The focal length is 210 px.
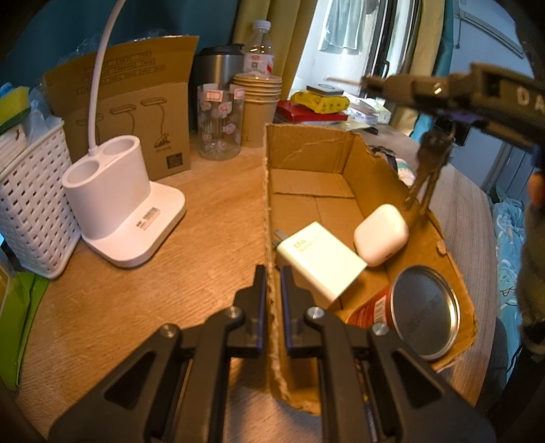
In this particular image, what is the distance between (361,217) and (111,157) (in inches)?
10.32

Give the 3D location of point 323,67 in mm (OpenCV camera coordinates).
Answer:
(547, -1593, 1704)

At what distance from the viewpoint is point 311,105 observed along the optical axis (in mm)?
397

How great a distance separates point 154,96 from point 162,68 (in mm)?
33

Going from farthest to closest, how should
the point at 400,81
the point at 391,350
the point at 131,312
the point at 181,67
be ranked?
the point at 181,67 > the point at 131,312 > the point at 400,81 > the point at 391,350

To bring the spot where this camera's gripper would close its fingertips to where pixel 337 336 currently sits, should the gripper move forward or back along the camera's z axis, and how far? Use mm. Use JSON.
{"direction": "back", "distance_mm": 67}

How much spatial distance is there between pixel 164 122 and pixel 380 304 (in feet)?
0.85

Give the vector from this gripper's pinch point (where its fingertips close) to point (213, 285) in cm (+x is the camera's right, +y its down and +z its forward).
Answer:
(-4.4, 1.5, 2.1)

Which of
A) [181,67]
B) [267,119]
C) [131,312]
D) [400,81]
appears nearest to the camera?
[400,81]

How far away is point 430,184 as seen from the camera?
4.58 inches

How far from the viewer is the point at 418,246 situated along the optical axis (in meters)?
0.14

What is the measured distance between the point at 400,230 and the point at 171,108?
258 millimetres

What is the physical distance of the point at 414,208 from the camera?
14.5 centimetres

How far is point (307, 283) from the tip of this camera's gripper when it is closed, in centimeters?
2.8

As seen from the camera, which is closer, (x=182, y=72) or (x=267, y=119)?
(x=182, y=72)

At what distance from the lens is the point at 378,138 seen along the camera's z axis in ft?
1.51

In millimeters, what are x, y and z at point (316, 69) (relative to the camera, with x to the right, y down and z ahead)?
(553, -1824, 2014)

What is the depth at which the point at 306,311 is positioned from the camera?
0.08 meters

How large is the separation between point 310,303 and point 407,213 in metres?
0.13

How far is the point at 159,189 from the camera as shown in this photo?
0.665 ft

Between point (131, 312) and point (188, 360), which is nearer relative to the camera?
point (188, 360)

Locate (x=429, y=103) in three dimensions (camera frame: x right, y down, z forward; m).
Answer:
(0.089, -0.066, 0.078)

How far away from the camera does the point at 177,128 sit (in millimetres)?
213

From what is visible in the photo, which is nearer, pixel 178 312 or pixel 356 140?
pixel 178 312

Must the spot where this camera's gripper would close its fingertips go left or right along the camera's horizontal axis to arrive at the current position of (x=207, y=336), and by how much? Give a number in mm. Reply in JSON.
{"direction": "left", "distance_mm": 22}

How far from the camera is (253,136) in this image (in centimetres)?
30.7

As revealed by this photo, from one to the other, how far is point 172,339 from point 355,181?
0.25 m
